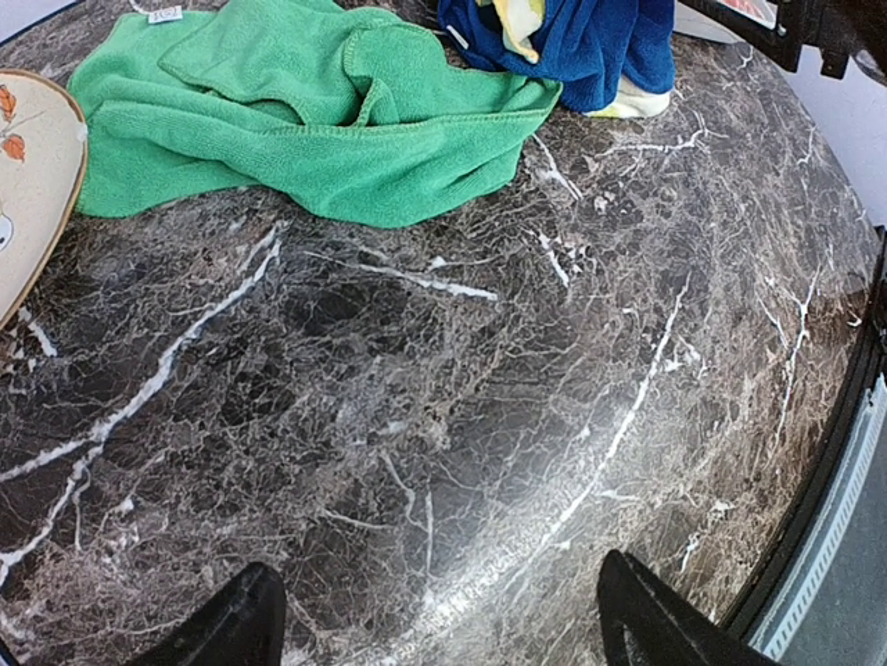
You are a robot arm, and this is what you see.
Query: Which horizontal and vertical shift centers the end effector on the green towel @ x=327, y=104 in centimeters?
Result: 6.1 centimeters to the left and 10.6 centimeters up.
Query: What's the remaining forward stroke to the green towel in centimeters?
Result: 20.4 centimeters.
